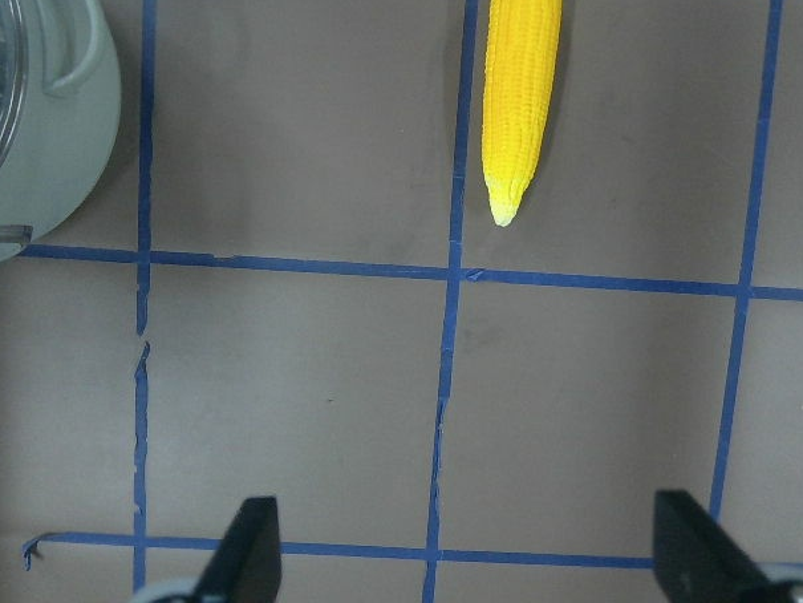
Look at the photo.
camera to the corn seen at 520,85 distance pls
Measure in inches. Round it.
17 inches.
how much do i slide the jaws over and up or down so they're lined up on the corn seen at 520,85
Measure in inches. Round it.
2 inches right, 7 inches up.
